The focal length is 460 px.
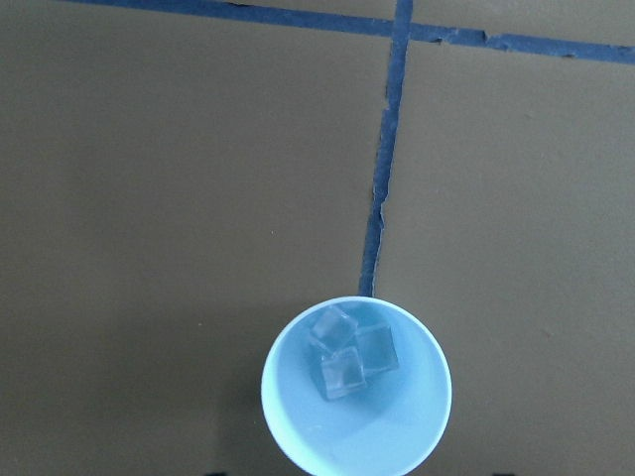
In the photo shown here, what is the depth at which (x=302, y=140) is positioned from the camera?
270 millimetres

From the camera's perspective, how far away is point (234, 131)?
0.890 feet

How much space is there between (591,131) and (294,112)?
17.3cm

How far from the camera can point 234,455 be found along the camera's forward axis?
27.2cm

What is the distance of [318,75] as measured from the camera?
27.0 centimetres

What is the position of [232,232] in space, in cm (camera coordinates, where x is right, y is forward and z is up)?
(-5.1, 27.2, 0.2)

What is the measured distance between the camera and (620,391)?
0.265 m

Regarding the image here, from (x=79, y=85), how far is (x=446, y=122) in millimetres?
219

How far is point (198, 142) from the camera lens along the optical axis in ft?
0.893

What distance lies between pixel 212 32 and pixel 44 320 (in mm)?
200

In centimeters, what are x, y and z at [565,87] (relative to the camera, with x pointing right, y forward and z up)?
(14.2, 26.5, 8.6)

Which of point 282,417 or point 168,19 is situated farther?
point 168,19

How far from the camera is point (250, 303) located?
10.69 inches

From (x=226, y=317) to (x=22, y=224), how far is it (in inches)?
5.35

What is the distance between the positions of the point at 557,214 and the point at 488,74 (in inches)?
3.56

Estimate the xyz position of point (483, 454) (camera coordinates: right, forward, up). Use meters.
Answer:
(0.096, 0.267, -0.127)

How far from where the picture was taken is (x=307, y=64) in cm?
27.0

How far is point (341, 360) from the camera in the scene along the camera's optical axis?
0.867 ft

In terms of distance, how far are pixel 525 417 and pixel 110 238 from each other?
0.266m

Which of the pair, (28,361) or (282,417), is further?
(28,361)
